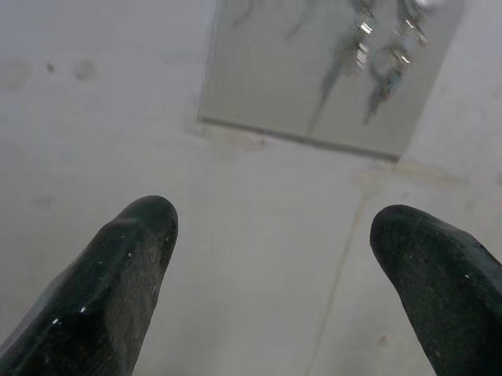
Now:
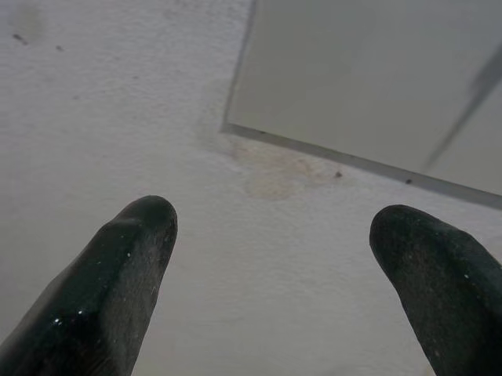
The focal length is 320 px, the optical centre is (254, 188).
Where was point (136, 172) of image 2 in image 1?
[138, 154]
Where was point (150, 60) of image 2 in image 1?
[144, 91]
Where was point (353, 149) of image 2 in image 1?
[254, 127]
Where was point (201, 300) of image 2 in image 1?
[183, 236]
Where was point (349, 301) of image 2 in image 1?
[272, 222]
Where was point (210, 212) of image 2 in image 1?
[183, 173]
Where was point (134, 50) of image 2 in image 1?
[136, 87]
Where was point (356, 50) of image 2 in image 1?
[245, 78]
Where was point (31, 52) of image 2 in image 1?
[80, 92]
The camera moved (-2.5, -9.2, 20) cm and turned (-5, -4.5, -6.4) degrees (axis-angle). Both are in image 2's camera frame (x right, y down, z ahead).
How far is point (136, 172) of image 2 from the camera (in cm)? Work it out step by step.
Match in image 1: (138, 154)
Lens distortion: small
With the camera's turn undone = (138, 154) rotated by (5, 4.5, 6.4) degrees = (170, 115)
Disparity in y = 115 - 172 = -57 px
Pixels from centre = 115 - 188 = -73 px
Depth = (focal length * move down - pixels from centre * move ahead) / disparity = (320 * (-9.2) - (-73) * 20) / (-57) = (-2944 - (-1460)) / (-57) = -1484 / (-57) = 26.0 cm
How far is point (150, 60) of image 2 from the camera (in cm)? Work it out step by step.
Match in image 1: (144, 91)
Lens distortion: small
With the camera's turn undone = (144, 91) rotated by (5, 4.5, 6.4) degrees = (181, 52)
Disparity in x = 181 - 150 = 31 px
Pixels from centre = 181 - 254 = -73 px
Depth = (focal length * move right - pixels from centre * move ahead) / disparity = (320 * (-2.5) - (-73) * 20) / 31 = (-800 - (-1460)) / 31 = 660 / 31 = 21.3 cm
